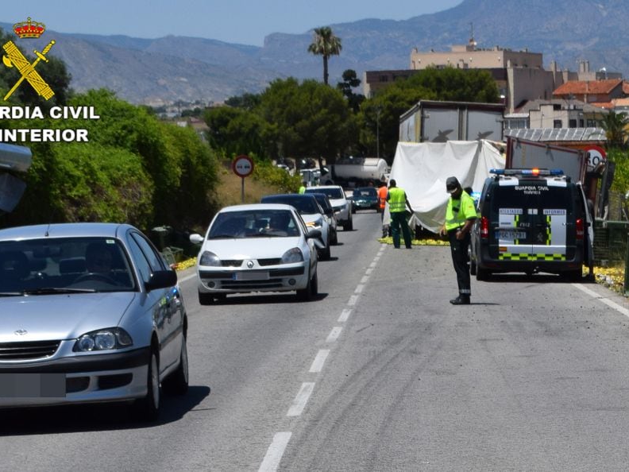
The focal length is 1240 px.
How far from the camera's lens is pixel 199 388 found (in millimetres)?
11382

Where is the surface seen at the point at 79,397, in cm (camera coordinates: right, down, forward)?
(-168, 116, 892)

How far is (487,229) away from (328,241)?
29.9ft

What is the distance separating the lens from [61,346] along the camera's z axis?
28.9ft

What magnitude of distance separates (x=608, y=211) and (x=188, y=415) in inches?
1030

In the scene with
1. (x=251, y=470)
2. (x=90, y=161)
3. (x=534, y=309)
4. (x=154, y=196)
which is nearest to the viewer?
(x=251, y=470)

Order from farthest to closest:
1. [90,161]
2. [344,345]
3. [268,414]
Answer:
[90,161] → [344,345] → [268,414]

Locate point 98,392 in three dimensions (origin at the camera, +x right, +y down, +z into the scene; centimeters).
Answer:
(-155, 113, 898)

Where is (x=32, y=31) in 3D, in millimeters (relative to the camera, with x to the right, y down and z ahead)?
(-7480, -5435, 33181)

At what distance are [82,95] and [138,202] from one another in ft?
16.5

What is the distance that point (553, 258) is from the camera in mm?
23807

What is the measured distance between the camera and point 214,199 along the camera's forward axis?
162 ft

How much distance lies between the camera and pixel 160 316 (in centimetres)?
997

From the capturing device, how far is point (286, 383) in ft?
37.7

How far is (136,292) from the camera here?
982 cm

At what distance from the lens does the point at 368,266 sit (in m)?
28.8

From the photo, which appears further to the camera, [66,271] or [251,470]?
[66,271]

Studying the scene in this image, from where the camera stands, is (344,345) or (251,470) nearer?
(251,470)

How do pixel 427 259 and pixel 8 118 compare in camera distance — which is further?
pixel 427 259

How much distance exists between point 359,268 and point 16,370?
19.9 metres

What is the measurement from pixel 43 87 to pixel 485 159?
3022cm

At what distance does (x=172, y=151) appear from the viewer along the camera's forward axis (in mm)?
40283

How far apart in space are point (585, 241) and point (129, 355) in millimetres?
16491
